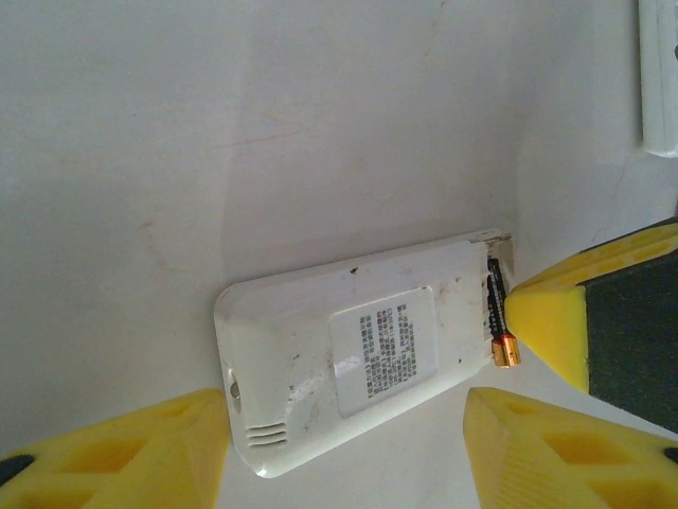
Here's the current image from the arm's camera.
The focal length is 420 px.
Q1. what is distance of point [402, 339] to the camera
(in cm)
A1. 13.0 centimeters

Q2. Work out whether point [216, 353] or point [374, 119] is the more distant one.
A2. point [374, 119]

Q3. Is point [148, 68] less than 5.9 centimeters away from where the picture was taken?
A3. nope

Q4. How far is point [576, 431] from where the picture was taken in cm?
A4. 7.0 centimeters

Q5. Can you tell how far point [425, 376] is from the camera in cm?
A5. 13.8 centimeters

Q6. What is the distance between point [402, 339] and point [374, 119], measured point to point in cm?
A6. 7.4 centimeters

